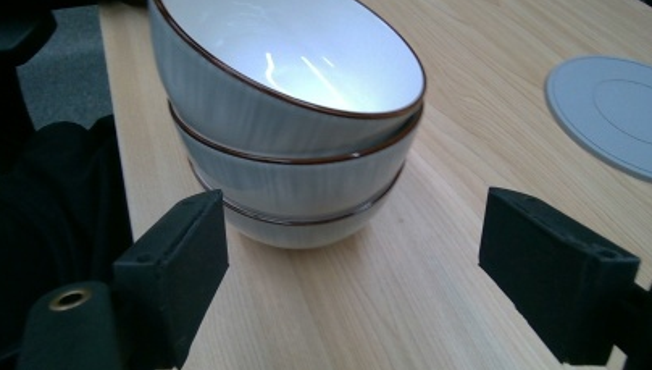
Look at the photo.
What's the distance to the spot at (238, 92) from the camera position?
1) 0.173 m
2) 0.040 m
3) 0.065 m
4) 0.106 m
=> 4)
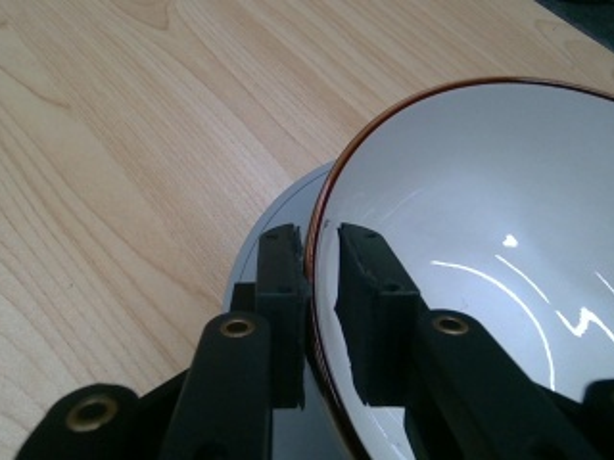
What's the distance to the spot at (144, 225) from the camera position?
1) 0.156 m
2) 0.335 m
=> 1)
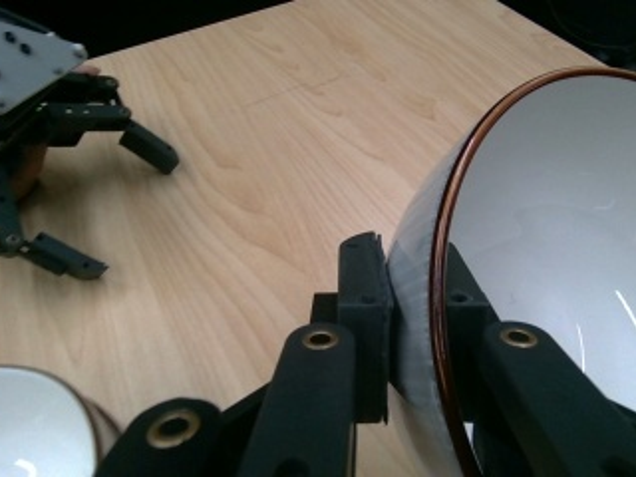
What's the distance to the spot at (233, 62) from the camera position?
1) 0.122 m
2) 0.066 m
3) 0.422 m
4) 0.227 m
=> 3)
